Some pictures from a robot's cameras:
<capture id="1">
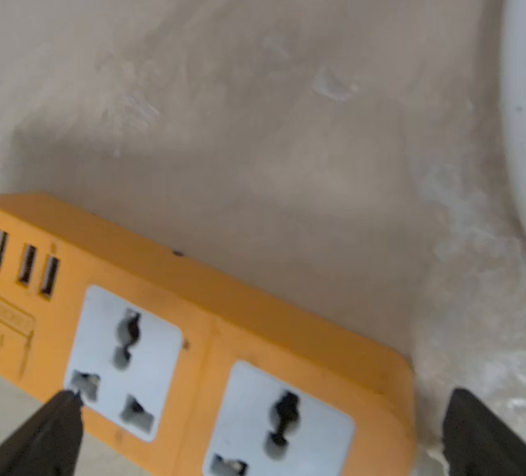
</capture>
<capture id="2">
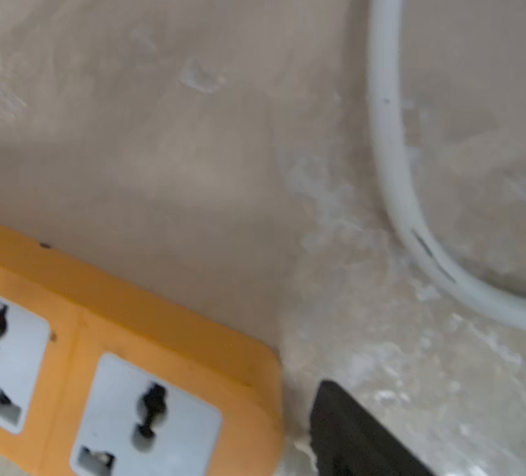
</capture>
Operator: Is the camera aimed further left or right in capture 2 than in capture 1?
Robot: right
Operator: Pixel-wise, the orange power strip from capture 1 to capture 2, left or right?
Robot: left
